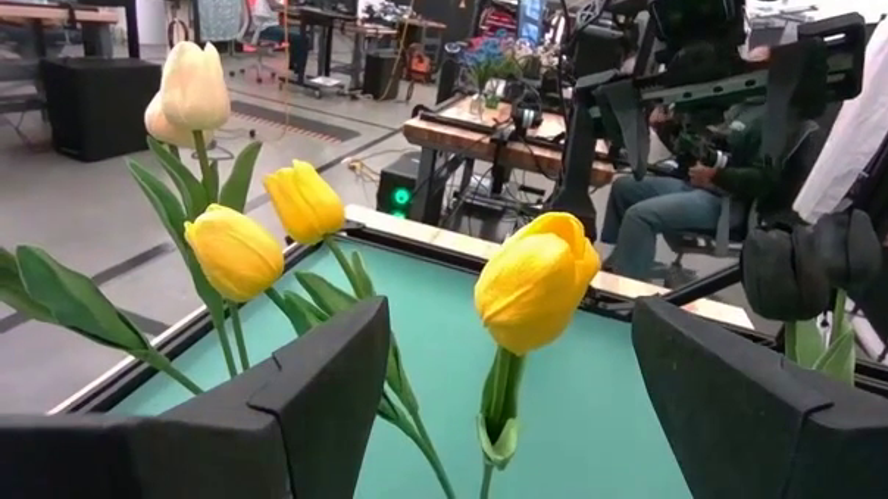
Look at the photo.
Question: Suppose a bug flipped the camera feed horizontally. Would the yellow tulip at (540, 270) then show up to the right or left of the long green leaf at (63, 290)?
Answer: Left

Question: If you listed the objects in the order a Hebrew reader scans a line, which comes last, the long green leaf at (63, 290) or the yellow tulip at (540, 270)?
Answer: The long green leaf

